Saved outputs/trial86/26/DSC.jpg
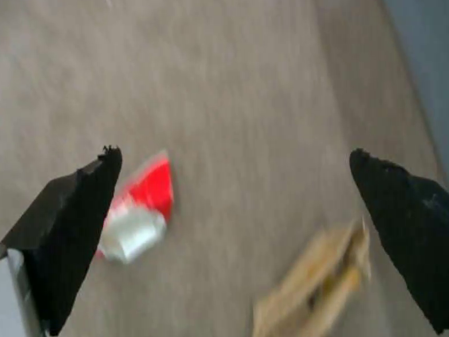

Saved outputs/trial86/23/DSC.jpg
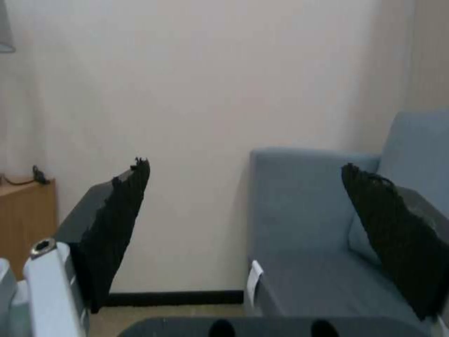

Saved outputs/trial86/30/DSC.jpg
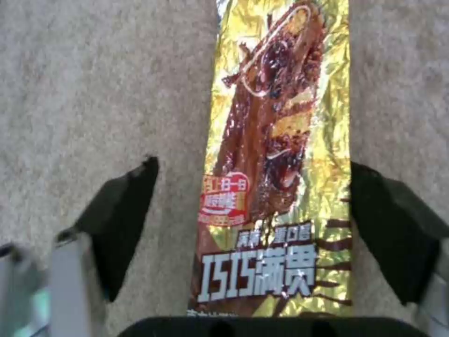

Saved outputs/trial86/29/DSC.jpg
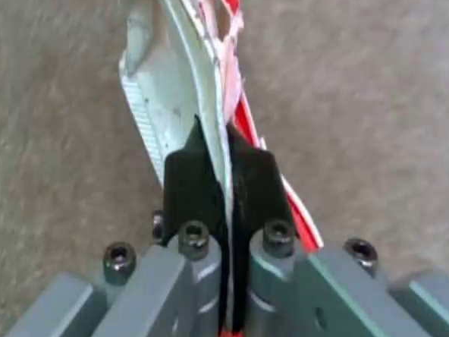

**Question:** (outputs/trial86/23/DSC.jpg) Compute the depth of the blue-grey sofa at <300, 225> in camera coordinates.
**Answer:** 91.4 centimetres.

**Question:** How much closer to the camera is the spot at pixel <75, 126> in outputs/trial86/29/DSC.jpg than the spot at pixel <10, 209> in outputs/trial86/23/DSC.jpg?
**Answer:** 54.9 centimetres.

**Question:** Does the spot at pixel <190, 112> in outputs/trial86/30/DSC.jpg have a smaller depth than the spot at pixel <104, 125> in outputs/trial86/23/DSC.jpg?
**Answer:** Yes.

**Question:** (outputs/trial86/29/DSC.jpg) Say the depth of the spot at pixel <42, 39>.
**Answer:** 17.3 centimetres.

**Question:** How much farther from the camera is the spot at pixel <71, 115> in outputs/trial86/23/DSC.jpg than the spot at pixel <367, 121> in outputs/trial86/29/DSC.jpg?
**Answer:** 72.3 centimetres.

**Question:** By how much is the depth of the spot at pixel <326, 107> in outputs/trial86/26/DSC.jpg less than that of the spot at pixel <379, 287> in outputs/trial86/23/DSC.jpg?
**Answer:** 16.6 centimetres.

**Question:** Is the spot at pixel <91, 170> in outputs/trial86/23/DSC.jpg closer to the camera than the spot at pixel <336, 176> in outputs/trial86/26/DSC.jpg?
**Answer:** No.

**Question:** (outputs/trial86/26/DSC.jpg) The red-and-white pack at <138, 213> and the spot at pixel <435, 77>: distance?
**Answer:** 42.8 centimetres.

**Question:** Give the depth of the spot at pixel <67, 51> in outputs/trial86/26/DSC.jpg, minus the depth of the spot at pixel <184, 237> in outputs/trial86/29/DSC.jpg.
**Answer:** 48.1 centimetres.

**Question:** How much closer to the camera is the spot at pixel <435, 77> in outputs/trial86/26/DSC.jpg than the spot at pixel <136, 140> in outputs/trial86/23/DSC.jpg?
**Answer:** 61.6 centimetres.

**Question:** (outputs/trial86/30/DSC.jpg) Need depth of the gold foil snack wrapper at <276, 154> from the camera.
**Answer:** 11.1 centimetres.

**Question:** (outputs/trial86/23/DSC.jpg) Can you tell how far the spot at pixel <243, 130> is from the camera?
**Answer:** 104.1 centimetres.

